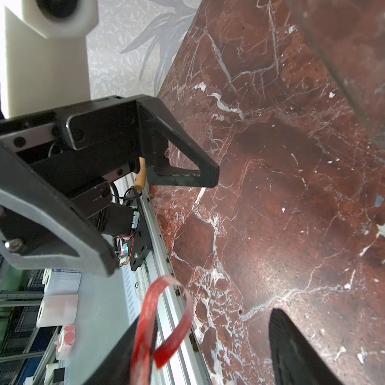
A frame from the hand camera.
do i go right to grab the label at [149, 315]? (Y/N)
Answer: N
